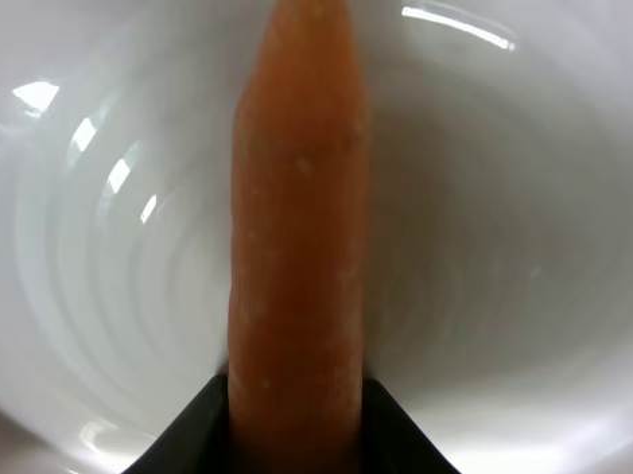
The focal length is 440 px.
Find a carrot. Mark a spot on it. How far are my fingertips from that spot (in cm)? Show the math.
Where the fingertips would meet: pixel (290, 398), depth ~ 9.5 cm
Carrot: pixel (303, 120), depth ~ 6.0 cm
Ahead = object depth - fingertip depth = 6.0 - 9.5 = -3.5 cm
Right of the fingertips ~ 0.2 cm
Down from the fingertips ~ -5.1 cm
Total distance = sqrt(ahead**2 + right**2 + down**2) = sqrt((-3.5)**2 + 0.2**2 + (-5.1)**2) = 6.2 cm
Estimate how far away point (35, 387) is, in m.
0.094
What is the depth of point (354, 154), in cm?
6.4
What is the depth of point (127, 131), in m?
0.065
